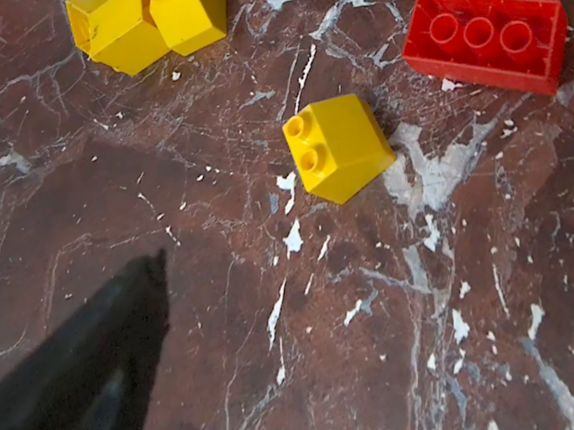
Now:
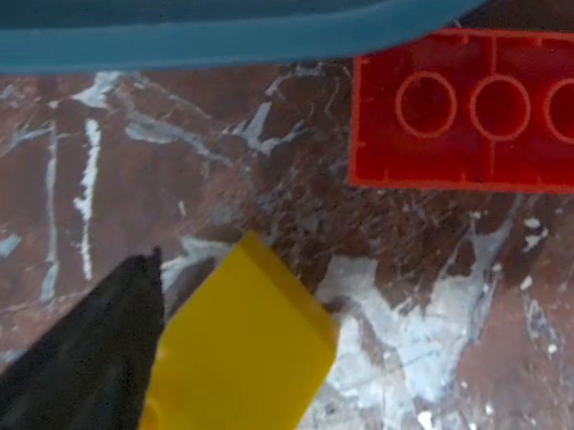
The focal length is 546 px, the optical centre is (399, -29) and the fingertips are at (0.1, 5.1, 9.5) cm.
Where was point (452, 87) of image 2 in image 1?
[457, 21]
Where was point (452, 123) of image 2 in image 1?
[453, 37]
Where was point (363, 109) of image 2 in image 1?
[415, 28]
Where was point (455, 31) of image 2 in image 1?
out of view
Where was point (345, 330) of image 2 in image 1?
[398, 161]
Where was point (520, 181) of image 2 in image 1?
[485, 71]
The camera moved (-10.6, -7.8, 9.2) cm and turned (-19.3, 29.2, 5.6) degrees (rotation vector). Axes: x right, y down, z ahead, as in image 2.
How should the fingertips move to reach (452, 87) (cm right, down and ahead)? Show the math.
In image 1: (457, 21)
Lens distortion: small
With the camera's turn undone = (457, 21) rotated by (19.3, -29.2, -5.6) degrees = (156, -165)
Shift in x = 156 - 452 = -296 px
Pixels from centre = 156 - 399 = -243 px
Depth = (focal length * move right - pixels from centre * move ahead) / shift = (546 * (-10.6) - (-243) * 9.2) / (-296) = (-5787.6 - (-2235.6)) / (-296) = -3552 / (-296) = 12.0 cm
Right of the camera ≈ 1.2 cm
Down from the camera ≈ 2.4 cm
From the fingertips = (right, down, depth) - fingertips = (1.2, 2.4, 12.0) - (0.1, 5.1, 9.5) = (1.1, -2.7, 2.5) cm
Between the fingers? no
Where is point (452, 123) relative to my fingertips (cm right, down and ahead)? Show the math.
In image 1: (453, 37)
Lens distortion: small
With the camera's turn undone = (453, 37) rotated by (19.3, -29.2, -5.6) degrees = (154, -147)
Shift in x = 154 - 452 = -298 px
Pixels from centre = 154 - 399 = -245 px
Depth = (focal length * move right - pixels from centre * move ahead) / shift = (546 * (-10.6) - (-245) * 9.2) / (-298) = (-5787.6 - (-2254)) / (-298) = -3533.6 / (-298) = 11.9 cm
Right of the camera ≈ 1.2 cm
Down from the camera ≈ 3.1 cm
From the fingertips = (right, down, depth) - fingertips = (1.2, 3.1, 11.9) - (0.1, 5.1, 9.5) = (1.1, -2.0, 2.4) cm
Between the fingers? no
